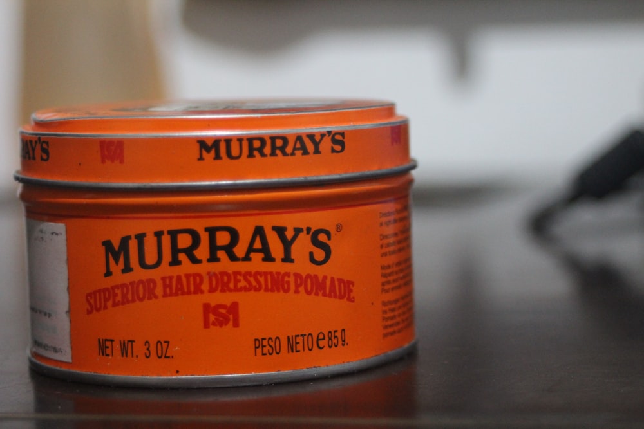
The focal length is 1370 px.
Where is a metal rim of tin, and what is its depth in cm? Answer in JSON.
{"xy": [219, 185], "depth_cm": 24.1}
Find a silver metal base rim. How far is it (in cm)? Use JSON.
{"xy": [218, 379], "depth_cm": 24.6}
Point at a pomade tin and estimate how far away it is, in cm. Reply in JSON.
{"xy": [217, 241], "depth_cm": 24.4}
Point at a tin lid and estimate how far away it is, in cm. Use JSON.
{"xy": [214, 145], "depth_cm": 24.2}
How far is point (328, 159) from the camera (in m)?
0.249
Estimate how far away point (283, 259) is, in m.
0.246
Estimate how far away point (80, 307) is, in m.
0.251
